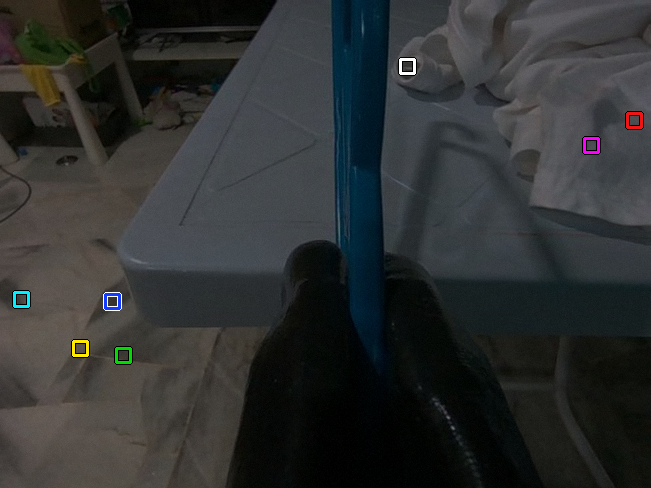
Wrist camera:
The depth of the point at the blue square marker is 1160 mm.
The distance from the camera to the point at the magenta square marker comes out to 213 mm.
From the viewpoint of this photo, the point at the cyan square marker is 1168 mm away.
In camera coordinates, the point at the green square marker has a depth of 1029 mm.
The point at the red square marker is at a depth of 220 mm.
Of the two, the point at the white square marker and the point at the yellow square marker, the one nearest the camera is the point at the white square marker.
